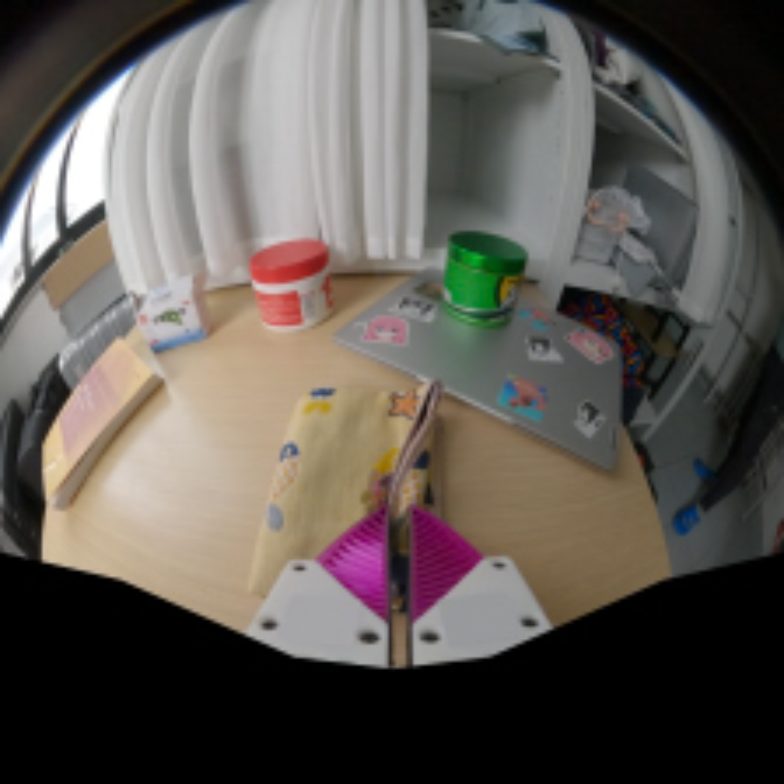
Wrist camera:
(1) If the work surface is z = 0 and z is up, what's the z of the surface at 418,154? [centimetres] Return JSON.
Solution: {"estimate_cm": 20}
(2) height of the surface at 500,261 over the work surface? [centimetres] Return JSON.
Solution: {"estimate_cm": 10}
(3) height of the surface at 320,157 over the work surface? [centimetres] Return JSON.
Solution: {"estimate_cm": 20}
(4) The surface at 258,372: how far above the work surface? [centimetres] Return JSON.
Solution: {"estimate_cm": 0}
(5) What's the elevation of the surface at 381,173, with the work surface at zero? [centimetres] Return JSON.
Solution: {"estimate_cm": 17}
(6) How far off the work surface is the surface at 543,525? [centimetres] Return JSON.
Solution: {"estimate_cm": 0}
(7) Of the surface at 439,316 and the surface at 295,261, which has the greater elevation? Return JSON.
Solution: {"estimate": "surface at 295,261"}
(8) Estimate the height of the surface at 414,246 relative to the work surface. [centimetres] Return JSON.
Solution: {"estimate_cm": 7}
